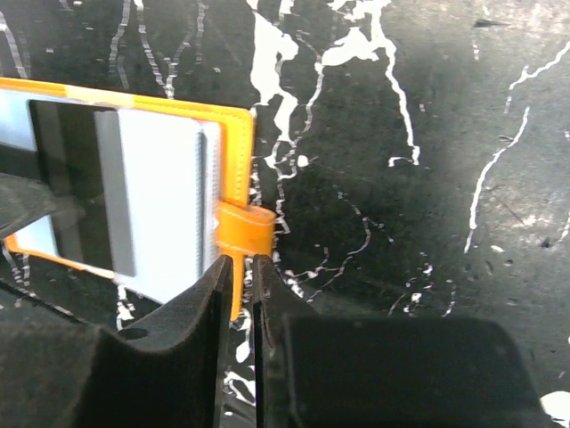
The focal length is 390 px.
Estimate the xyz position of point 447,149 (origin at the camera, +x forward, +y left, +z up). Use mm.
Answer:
(140, -57, 23)

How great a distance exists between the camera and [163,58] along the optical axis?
16.2cm

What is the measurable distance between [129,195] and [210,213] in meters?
0.041

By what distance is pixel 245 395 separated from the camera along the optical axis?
0.714ft

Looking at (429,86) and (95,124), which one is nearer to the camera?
(429,86)

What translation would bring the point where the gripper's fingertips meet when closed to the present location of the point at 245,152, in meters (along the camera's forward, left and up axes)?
(0.014, 0.000, 0.045)

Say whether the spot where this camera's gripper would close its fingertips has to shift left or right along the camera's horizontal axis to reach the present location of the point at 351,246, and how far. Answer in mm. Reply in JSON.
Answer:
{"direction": "right", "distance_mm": 45}

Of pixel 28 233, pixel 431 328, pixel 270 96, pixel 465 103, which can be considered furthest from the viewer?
pixel 28 233

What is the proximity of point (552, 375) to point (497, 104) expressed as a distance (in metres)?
0.108

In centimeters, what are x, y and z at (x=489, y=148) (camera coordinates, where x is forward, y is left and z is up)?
(13.6, -7.0, 2.2)

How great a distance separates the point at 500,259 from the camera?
147mm

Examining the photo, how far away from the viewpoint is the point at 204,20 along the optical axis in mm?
151

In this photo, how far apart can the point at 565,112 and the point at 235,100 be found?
11.4 cm

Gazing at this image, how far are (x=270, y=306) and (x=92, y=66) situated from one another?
15.1cm

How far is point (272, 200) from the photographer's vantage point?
0.169 m

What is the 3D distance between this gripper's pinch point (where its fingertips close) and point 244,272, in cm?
3.8

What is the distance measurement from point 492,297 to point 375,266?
1.76 inches

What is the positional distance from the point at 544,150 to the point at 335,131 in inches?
2.73

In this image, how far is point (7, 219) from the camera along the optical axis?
14.4 centimetres

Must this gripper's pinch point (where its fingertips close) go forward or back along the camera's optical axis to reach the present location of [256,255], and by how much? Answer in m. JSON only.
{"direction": "forward", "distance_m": 0.027}

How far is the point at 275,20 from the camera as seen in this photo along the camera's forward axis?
5.64 inches

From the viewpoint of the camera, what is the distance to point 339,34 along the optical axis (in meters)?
0.138

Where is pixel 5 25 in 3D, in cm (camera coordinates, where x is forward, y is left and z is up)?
(18.3, 14.0, 9.4)

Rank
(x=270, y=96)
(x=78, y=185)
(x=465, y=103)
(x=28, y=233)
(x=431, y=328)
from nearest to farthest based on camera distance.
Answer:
(x=431, y=328), (x=465, y=103), (x=270, y=96), (x=78, y=185), (x=28, y=233)

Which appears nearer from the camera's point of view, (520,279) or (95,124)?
(520,279)

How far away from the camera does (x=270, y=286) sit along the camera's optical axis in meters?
0.106

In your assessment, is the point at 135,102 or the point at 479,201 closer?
the point at 479,201
